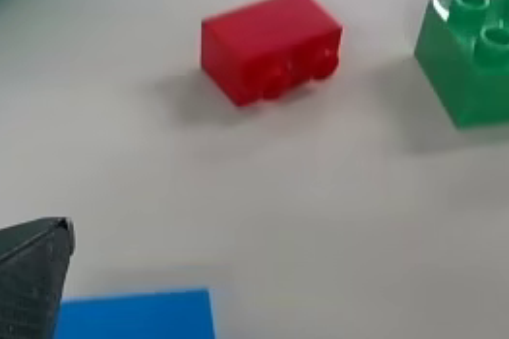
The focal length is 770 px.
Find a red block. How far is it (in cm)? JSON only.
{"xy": [271, 45], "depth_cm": 19.0}
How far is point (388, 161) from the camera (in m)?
0.183
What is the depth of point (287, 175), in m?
0.178
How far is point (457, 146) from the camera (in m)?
0.187
